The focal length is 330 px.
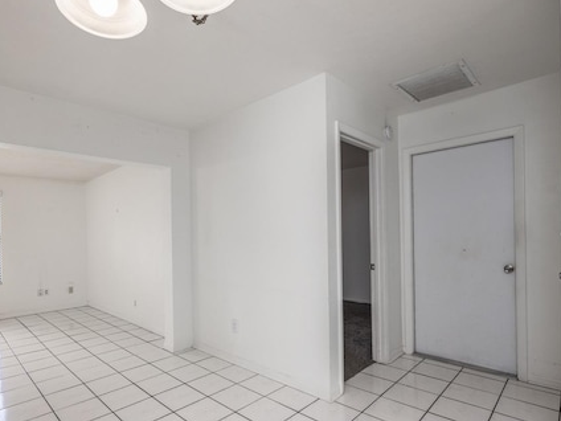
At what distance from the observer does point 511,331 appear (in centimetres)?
322

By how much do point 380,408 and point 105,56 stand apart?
3.19 m

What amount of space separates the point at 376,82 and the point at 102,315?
5129mm

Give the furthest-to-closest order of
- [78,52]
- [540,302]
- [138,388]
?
1. [540,302]
2. [138,388]
3. [78,52]

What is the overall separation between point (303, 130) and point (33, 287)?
5415 mm

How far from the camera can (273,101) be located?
10.1 ft

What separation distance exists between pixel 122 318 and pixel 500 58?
540 centimetres

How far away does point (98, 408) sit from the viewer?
7.32 feet

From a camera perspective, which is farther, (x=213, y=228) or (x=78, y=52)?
(x=213, y=228)

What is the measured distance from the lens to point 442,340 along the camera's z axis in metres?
3.53

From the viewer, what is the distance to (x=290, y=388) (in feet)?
9.05

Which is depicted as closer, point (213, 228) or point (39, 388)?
point (39, 388)

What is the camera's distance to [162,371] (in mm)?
2955

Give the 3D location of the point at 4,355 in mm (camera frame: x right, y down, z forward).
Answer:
(-3115, 1630, 3165)

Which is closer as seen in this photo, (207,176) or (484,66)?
(484,66)

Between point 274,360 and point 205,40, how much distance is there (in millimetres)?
2587

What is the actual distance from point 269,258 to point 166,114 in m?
1.78

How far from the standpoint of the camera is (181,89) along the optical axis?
2.77 m

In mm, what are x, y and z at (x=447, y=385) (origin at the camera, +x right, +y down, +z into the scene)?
(1363, 1483, 2934)

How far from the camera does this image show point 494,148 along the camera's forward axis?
11.2 ft

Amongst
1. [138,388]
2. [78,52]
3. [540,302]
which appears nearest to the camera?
[78,52]

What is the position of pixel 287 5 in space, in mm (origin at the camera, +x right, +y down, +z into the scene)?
(12, -1099, 1936)

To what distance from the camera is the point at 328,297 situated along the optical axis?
8.69 ft
